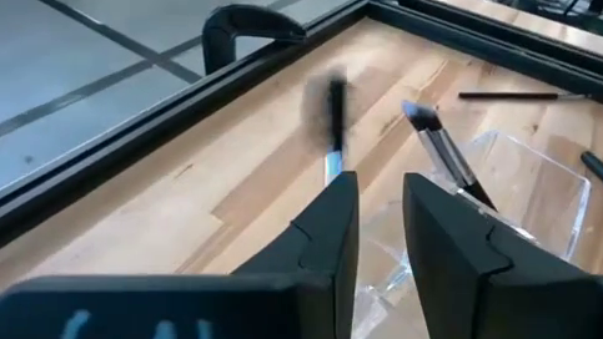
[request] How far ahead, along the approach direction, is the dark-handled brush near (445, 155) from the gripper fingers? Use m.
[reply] About 0.071 metres.
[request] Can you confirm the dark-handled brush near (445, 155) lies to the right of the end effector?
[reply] Yes.
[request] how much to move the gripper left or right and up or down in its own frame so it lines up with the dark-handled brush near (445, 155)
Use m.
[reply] 0.033 metres to the right, 0.021 metres down.
